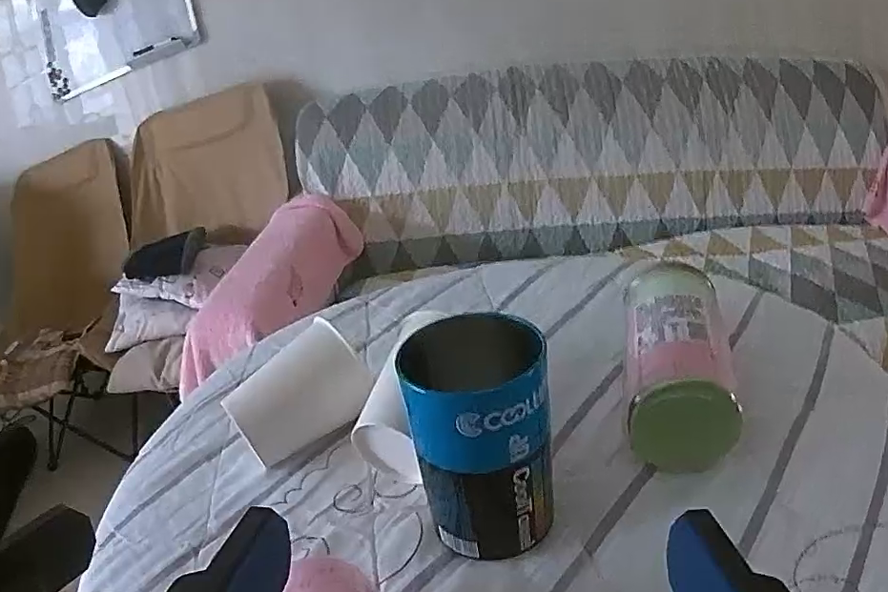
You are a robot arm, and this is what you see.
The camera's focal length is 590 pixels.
[request] For someone standing in front of the camera and facing it, is the green lid at 685,424 to their left or right?
[reply] Left
[request] Reading across the image the way English is read, which one comes later, the green lid at 685,424 or the blue can at 494,497?
[reply] The green lid
